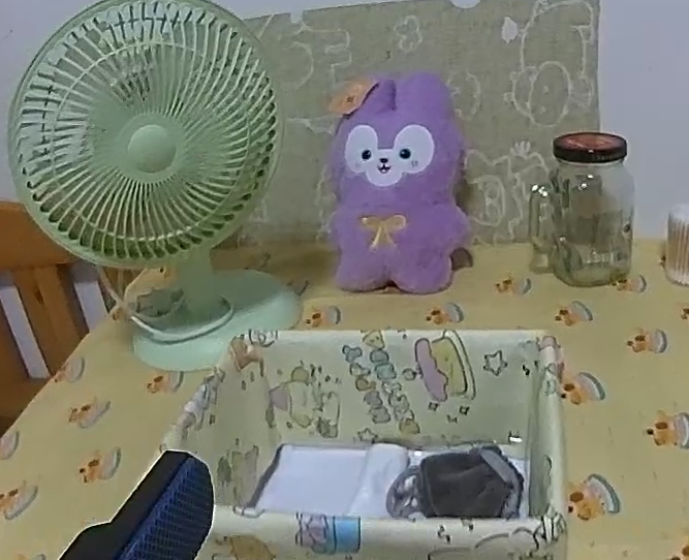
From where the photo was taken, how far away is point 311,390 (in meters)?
0.40

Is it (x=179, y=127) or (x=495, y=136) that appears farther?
(x=495, y=136)

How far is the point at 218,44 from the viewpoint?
44.2 centimetres

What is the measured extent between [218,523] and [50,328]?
71.9cm

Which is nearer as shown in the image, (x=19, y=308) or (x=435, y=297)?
(x=435, y=297)

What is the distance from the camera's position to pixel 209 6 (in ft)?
1.40

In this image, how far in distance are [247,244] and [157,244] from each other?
293 millimetres

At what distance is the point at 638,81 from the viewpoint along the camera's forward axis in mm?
602

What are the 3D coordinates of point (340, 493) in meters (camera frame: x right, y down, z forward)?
(-0.005, 0.131, 0.380)

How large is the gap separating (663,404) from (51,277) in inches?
30.26

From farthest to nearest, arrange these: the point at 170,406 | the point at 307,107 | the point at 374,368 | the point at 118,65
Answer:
1. the point at 307,107
2. the point at 170,406
3. the point at 118,65
4. the point at 374,368

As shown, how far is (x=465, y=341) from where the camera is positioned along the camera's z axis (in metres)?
0.36

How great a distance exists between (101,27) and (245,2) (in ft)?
0.92

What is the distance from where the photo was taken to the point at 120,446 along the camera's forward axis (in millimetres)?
471

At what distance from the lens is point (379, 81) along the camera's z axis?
0.64m

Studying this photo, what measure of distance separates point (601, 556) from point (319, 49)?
0.56 m

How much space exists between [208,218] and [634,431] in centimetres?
35.2

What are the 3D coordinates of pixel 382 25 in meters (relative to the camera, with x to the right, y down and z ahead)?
(0.034, -0.268, 0.635)

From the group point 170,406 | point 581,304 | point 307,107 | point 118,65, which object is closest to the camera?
point 118,65

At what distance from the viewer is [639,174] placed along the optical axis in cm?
64.4

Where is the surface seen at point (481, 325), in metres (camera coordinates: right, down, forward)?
(0.121, 0.041, 0.555)

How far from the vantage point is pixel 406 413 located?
38.8 centimetres

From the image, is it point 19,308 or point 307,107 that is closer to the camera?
point 307,107
